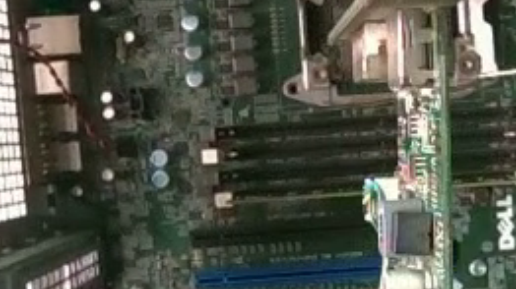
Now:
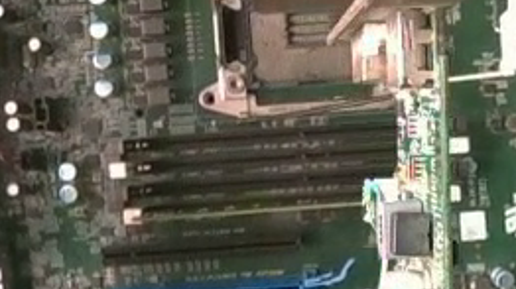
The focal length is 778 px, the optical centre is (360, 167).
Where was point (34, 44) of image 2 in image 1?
[129, 36]
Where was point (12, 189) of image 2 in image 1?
[107, 175]
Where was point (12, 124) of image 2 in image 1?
[108, 113]
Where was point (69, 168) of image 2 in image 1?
[162, 154]
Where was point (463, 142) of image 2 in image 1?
out of view
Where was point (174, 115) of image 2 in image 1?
[259, 104]
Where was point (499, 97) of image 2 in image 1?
out of view
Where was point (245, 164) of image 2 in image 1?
[327, 150]
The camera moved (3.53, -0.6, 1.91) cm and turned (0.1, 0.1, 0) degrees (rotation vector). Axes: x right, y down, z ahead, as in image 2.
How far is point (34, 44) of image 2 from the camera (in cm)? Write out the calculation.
Match in image 1: (129, 36)
Lens distortion: small
Without the rotation = (129, 36) rotated by (-0.1, -0.1, 0) degrees = (128, 37)
Disparity in x = 128 - 34 = 94 px
Pixels from centre = 128 - 360 = -232 px
Depth = (focal length * move right - pixels from centre * move ahead) / disparity = (778 * 3.53 - (-232) * 1.91) / 94 = (2746.34 - (-443.12)) / 94 = 3189.46 / 94 = 33.9 cm
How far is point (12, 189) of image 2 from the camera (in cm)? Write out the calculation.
Match in image 1: (107, 175)
Lens distortion: small
Without the rotation = (107, 175) rotated by (-0.1, -0.1, 0) degrees = (105, 176)
Disparity in x = 105 - 12 = 93 px
Pixels from centre = 105 - 360 = -255 px
Depth = (focal length * move right - pixels from centre * move ahead) / disparity = (778 * 3.53 - (-255) * 1.91) / 93 = (2746.34 - (-487.05)) / 93 = 3233.39 / 93 = 34.8 cm
